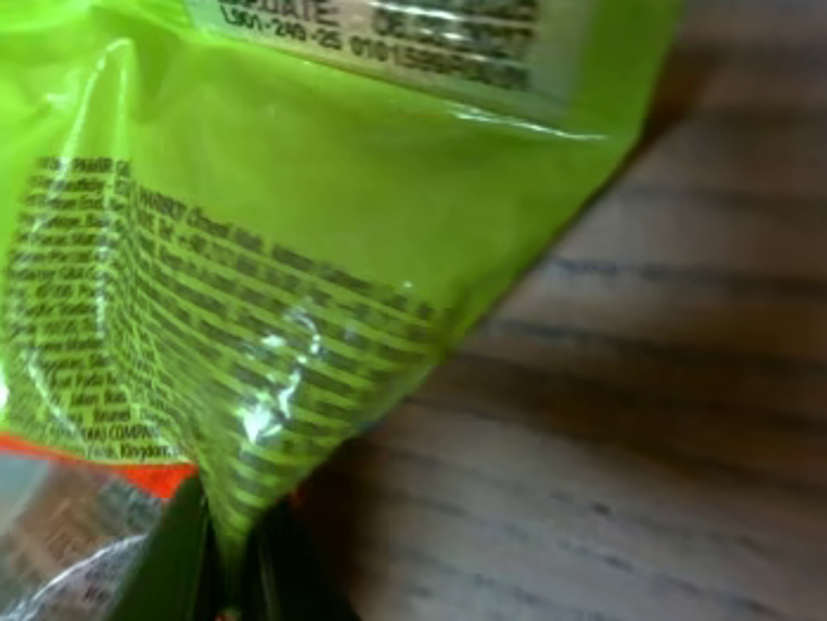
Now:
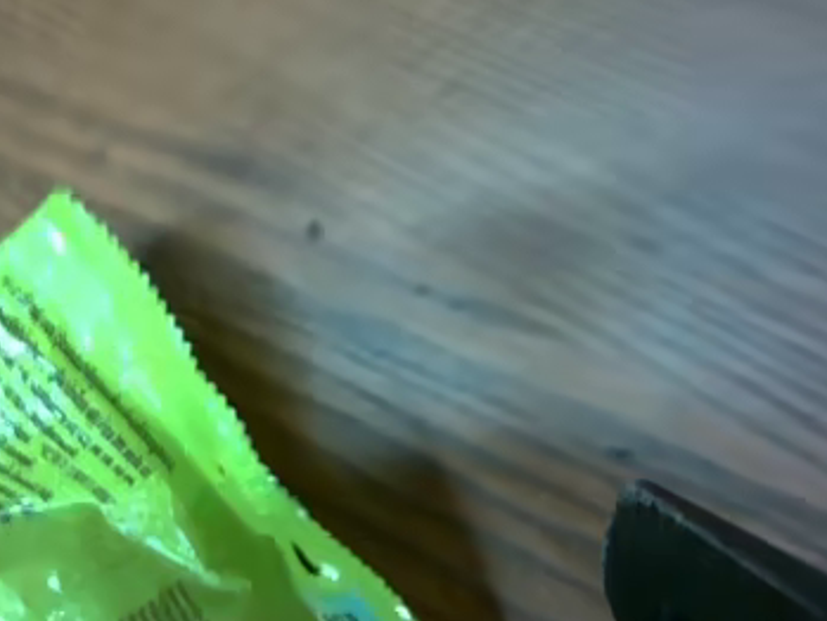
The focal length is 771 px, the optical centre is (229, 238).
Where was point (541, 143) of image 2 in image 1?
out of view
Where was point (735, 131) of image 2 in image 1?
out of view
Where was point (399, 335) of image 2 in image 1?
out of view
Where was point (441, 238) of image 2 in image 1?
out of view
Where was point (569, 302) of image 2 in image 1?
out of view
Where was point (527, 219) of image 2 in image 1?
out of view
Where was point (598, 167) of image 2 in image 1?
out of view
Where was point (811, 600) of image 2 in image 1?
on the gripper
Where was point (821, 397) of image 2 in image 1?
out of view
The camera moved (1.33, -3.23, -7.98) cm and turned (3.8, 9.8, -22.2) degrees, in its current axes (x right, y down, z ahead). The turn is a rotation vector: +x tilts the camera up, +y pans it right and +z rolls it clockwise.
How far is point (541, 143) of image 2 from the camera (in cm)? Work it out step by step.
In image 1: out of view, so can't triangulate
Estimated depth ≈ 17.1 cm
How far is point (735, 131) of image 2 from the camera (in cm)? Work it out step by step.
In image 1: out of view, so can't triangulate
Estimated depth ≈ 15.8 cm
